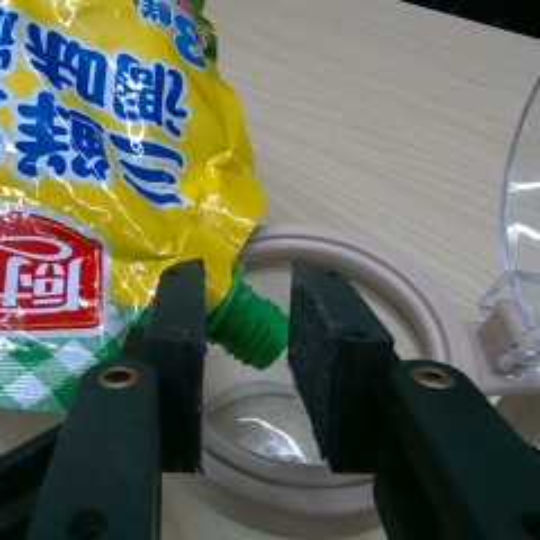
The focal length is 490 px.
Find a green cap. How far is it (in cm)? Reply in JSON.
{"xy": [248, 322], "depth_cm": 10.8}
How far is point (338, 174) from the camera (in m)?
0.309
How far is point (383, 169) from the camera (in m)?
0.311
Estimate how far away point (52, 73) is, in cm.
11.6
